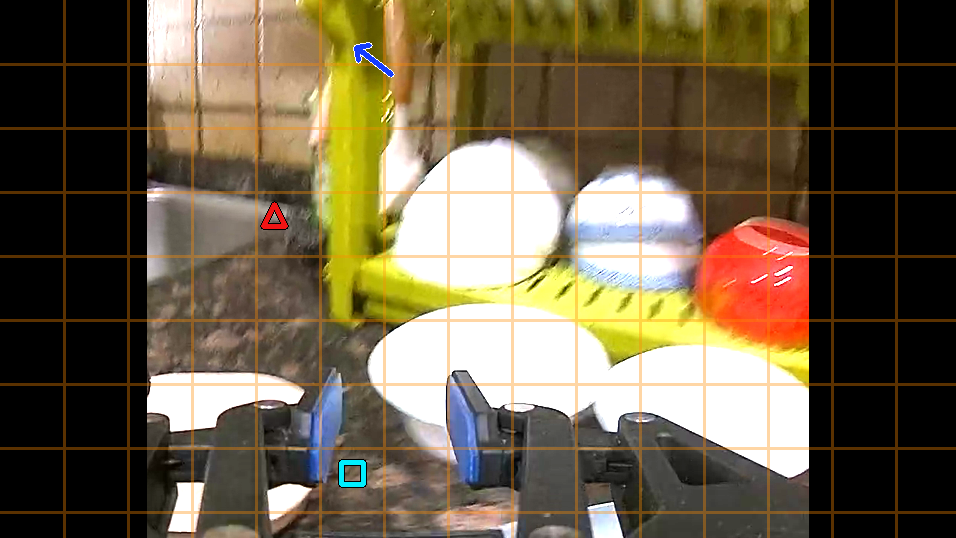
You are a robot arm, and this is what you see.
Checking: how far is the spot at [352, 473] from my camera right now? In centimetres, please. roughly 29.6 centimetres
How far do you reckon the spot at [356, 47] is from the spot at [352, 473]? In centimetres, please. roughly 29.6 centimetres
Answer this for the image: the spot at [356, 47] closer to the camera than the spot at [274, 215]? yes
